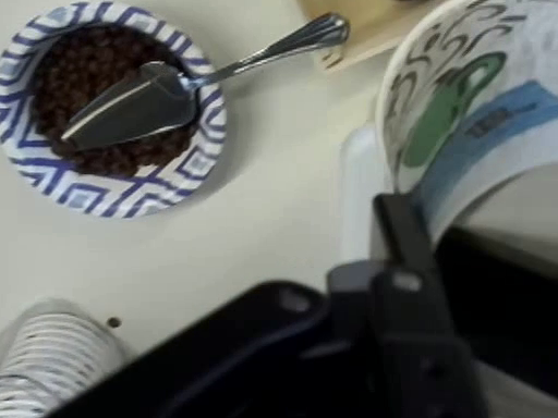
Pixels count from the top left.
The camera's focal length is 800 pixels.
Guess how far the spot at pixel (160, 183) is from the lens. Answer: about 54.8 cm
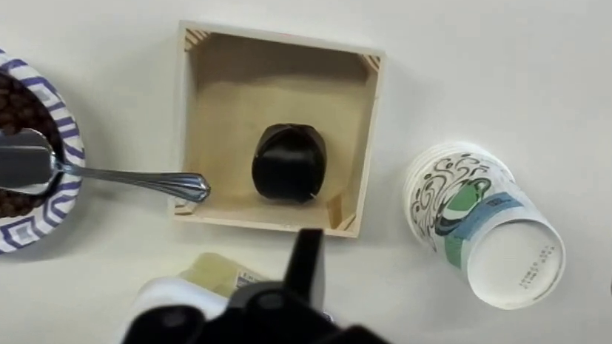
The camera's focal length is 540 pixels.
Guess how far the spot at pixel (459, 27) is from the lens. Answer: about 40.4 cm
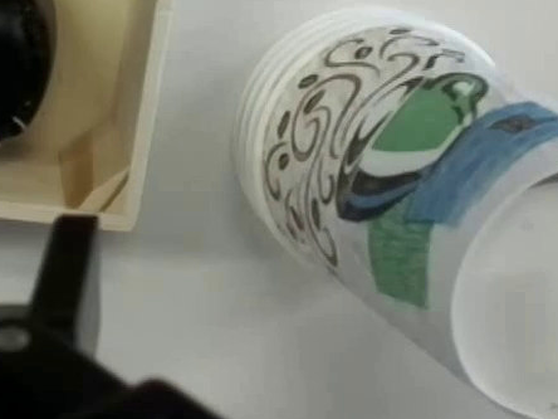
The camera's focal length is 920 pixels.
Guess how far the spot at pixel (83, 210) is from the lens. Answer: about 25.3 cm
